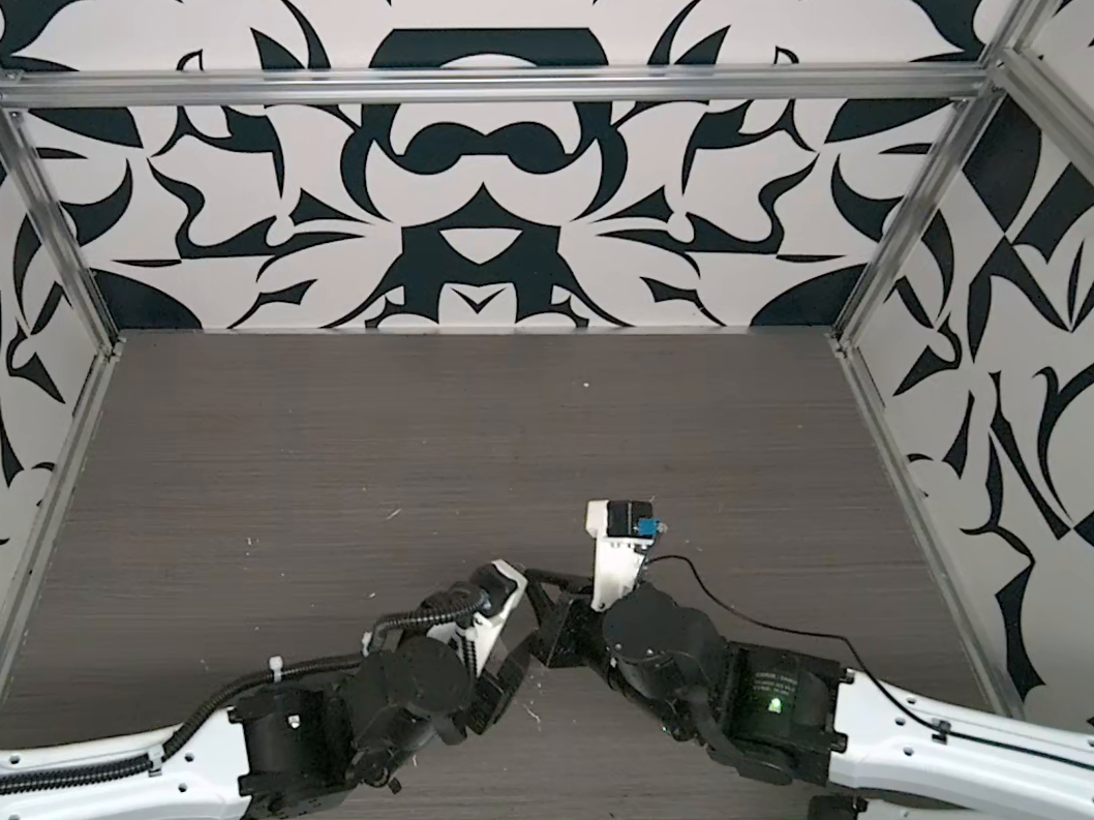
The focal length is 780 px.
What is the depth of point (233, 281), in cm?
120.3
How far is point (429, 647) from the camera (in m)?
0.543
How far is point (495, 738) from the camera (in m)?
0.844
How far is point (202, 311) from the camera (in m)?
1.253
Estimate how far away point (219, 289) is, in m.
1.216
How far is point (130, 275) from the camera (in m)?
1.202
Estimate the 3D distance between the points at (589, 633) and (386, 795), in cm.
33.9
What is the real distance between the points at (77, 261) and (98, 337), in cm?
14.5
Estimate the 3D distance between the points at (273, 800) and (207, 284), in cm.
86.9
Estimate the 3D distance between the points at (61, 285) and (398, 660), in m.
0.909
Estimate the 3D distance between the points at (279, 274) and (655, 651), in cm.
86.5
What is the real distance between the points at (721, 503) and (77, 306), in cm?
98.1
